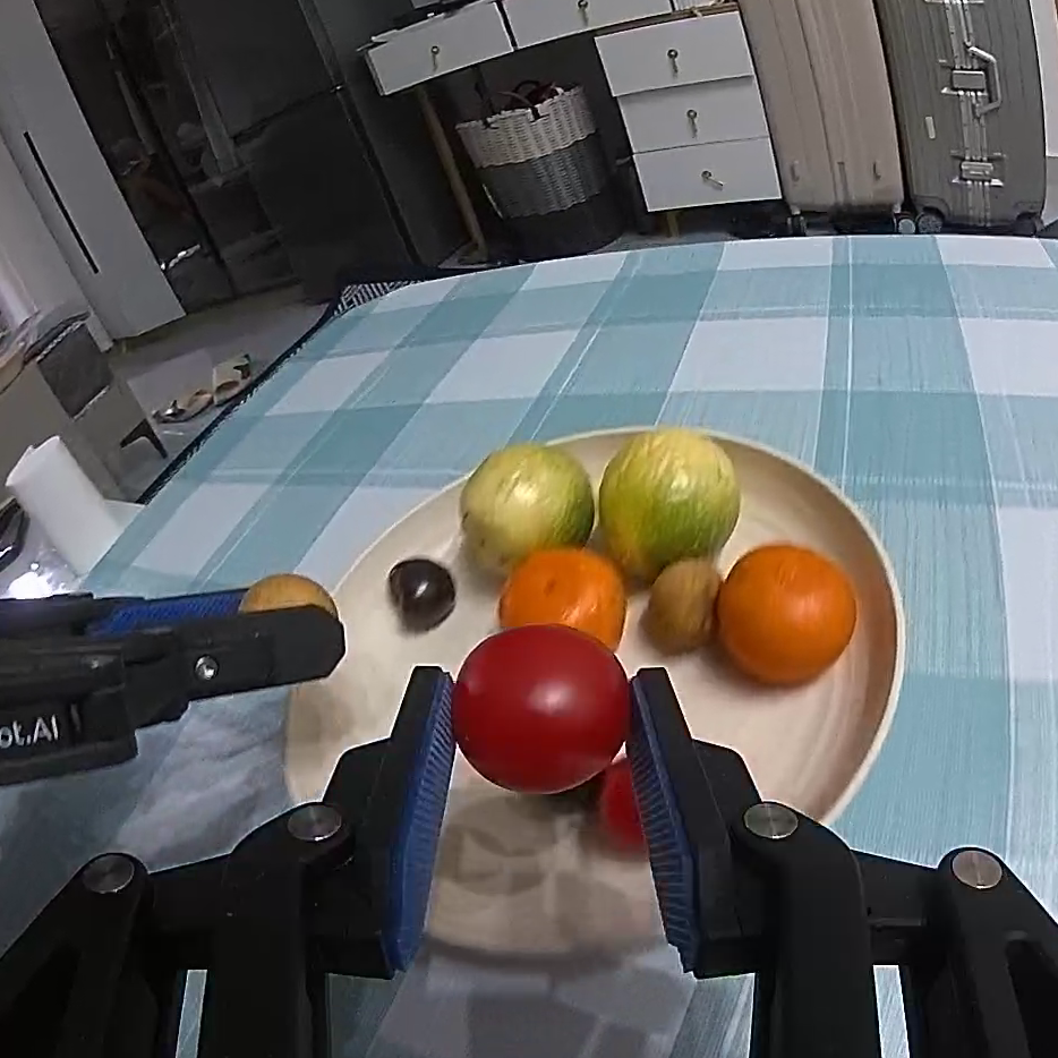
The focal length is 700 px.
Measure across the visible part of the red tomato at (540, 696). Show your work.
Physical size ≈ 3.1 cm
Edges: (540, 624), (540, 794)
Size in pixels = 794 - 624 = 170 px
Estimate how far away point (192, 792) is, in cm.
24.3
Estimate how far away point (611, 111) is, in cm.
174.0
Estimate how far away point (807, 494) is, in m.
0.227
